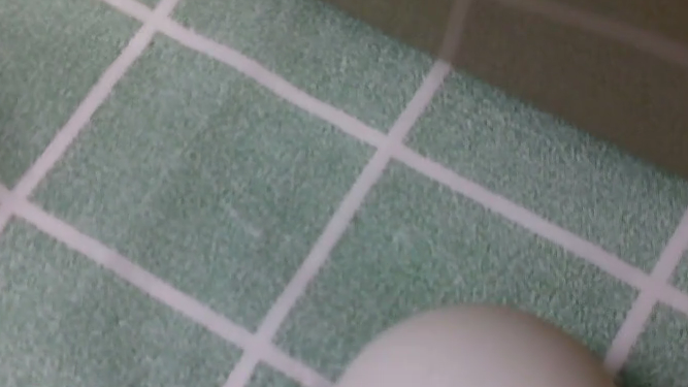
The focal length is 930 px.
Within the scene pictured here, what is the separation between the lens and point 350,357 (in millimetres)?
139

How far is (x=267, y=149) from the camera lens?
0.154 m

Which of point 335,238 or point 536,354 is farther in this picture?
point 335,238

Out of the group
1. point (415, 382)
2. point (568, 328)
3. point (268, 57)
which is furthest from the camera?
point (268, 57)

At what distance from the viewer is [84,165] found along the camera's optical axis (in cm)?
15.5

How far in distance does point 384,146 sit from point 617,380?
0.052m

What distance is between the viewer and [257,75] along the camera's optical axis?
0.523ft

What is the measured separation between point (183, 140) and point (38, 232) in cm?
2.7

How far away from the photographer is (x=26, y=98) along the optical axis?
16.1 cm

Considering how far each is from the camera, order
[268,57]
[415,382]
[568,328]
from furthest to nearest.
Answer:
[268,57] > [568,328] > [415,382]

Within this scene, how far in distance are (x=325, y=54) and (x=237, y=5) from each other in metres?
0.018

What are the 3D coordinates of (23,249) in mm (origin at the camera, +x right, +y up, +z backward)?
(-50, -9, -150)

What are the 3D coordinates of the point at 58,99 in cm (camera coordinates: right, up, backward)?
(-4.7, 1.5, -16.0)

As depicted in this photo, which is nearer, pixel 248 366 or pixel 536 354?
pixel 536 354

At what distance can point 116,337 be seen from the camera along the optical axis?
0.143 meters

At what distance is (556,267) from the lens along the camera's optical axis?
0.143 metres

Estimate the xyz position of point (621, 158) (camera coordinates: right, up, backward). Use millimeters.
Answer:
(45, 6, -149)

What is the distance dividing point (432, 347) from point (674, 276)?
52 millimetres

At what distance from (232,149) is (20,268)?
0.124 ft

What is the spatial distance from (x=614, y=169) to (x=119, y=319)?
0.266 feet

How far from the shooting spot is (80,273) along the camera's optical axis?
14.7cm

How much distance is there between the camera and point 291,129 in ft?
0.509

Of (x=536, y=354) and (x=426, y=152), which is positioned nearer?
(x=536, y=354)
